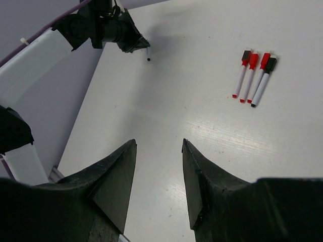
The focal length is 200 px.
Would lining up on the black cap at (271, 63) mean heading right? Yes
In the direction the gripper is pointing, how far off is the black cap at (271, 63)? 25.4 centimetres
